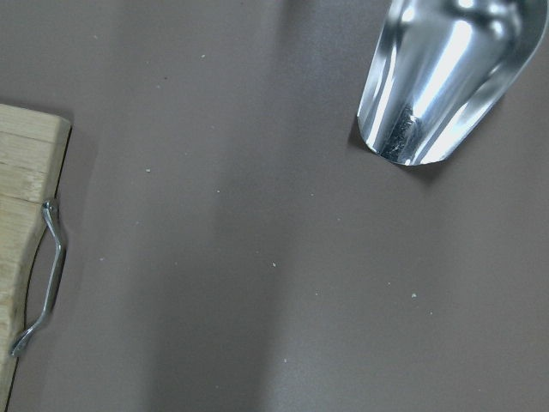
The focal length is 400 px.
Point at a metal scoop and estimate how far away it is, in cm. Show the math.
Pixel: (449, 56)
Endpoints: (375, 52), (505, 91)
Size in the image = sqrt((505 - 375)^2 + (91 - 52)^2) = 136 px
Real size ≈ 9.1 cm
Distance = focal length * real size / size in the image = 400 * 9.1 / 136 = 26.8 cm
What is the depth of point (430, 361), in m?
0.288
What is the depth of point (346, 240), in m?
0.293
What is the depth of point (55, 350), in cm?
29.9
